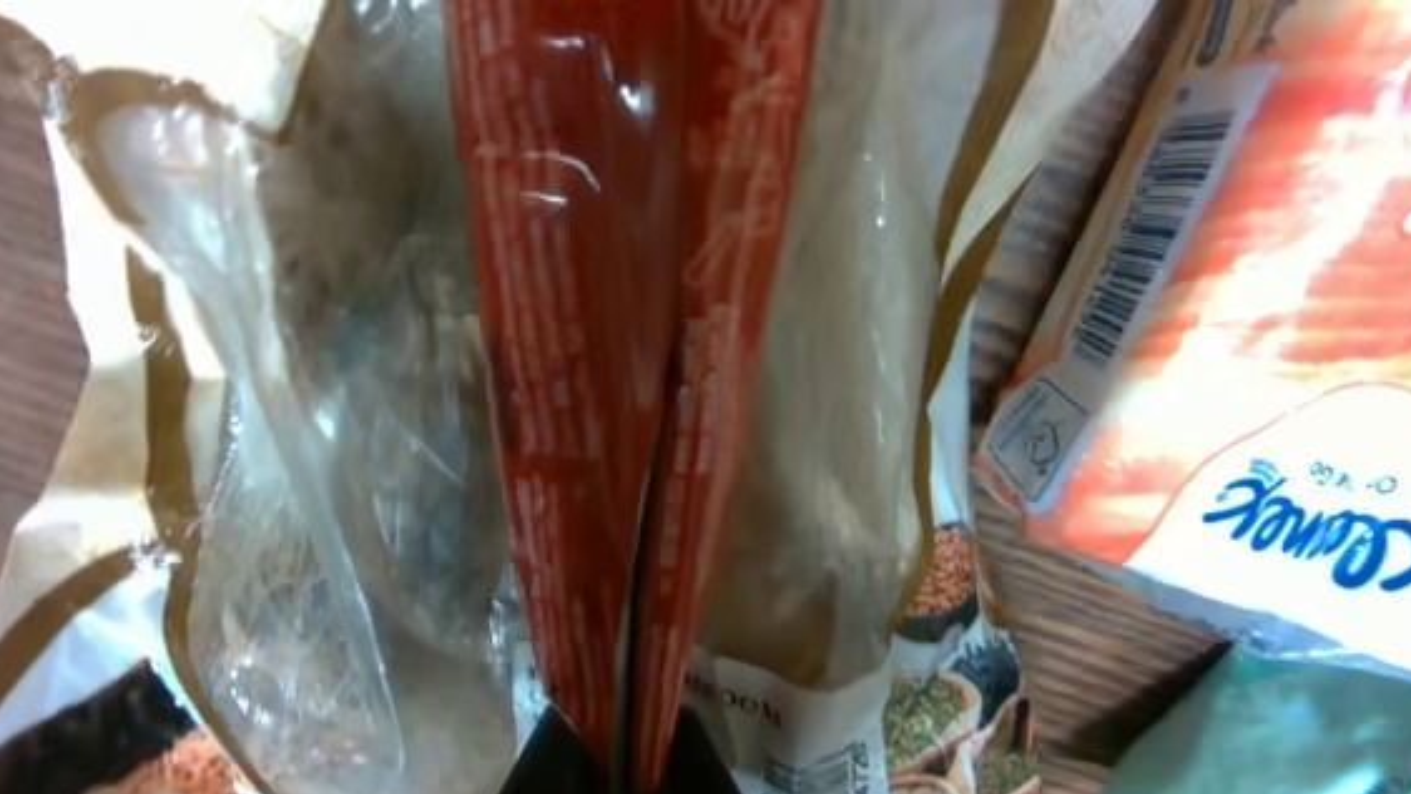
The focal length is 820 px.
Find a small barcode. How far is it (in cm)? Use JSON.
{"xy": [1188, 141], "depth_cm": 7.9}
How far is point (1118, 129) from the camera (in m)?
0.096
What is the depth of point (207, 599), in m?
0.104
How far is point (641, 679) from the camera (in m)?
0.076
